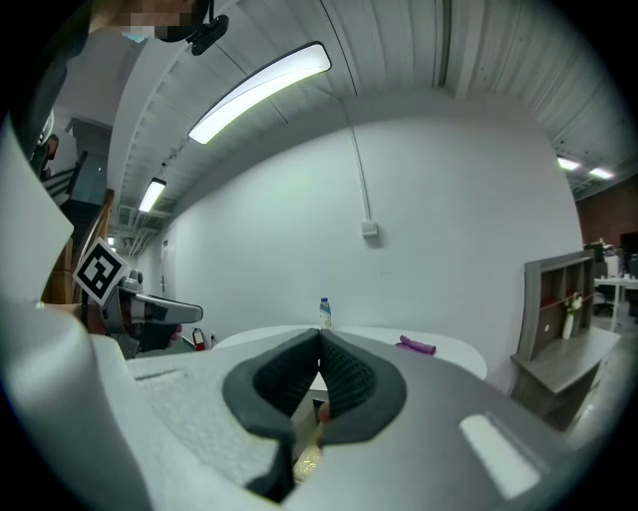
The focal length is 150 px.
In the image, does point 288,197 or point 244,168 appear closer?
point 288,197

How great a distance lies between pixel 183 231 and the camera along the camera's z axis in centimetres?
189.0

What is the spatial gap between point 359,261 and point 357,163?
0.672 meters

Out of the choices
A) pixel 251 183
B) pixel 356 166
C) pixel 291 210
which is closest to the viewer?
pixel 356 166

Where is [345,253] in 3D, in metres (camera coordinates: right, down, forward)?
(0.152, -0.002, 0.926)

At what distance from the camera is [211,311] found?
4.730ft

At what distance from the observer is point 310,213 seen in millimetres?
1034

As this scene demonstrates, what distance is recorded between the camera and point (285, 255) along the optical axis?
3.578 feet

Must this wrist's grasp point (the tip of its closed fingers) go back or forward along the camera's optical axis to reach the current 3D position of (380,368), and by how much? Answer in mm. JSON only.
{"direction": "back", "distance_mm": 50}

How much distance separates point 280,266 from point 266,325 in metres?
0.514

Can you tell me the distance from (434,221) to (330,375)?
954 mm

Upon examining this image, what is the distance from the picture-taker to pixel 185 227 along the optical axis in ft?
6.104

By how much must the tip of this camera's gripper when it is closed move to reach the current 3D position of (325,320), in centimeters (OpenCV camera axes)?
(3.3, 33.6, 71.7)

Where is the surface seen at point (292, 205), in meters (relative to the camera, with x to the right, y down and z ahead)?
(-0.215, -0.366, 1.098)

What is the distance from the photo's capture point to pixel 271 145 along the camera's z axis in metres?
1.249

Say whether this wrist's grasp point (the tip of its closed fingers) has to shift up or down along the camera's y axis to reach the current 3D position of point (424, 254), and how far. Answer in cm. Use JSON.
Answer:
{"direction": "up", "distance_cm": 5.0}

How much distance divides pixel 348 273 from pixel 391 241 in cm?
32.3

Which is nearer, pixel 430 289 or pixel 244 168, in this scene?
pixel 430 289

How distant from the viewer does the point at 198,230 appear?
5.423 feet

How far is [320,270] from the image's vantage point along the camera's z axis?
979 millimetres

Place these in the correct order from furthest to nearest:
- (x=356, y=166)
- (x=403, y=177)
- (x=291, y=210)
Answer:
(x=291, y=210), (x=356, y=166), (x=403, y=177)

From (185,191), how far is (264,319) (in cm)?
271.0

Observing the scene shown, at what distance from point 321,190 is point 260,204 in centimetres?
57.0

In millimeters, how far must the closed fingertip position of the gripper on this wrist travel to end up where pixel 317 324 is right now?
953

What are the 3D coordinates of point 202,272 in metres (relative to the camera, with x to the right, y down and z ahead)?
(-1.437, 0.238, 1.547)

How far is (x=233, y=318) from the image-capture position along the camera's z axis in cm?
128.4

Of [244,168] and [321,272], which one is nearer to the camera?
[321,272]
